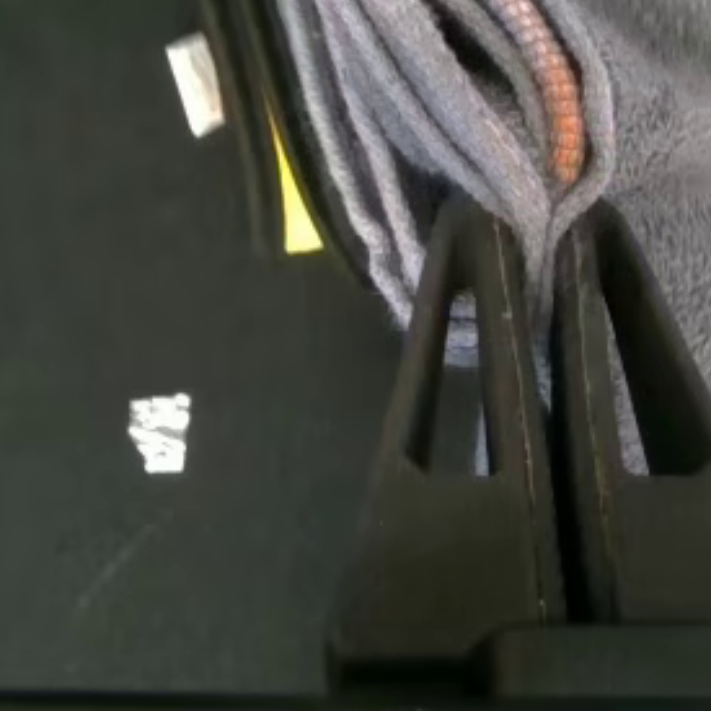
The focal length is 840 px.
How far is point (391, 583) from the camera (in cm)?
6.6
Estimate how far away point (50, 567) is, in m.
0.268
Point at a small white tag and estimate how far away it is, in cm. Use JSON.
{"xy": [190, 50], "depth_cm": 23.0}
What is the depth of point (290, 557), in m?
0.286
